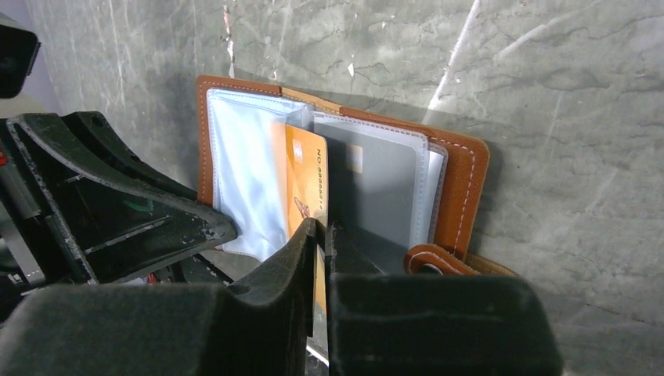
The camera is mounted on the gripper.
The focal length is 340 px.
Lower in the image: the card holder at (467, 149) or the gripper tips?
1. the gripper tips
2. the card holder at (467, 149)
1.
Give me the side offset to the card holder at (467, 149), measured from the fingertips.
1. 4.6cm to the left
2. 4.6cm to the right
2.
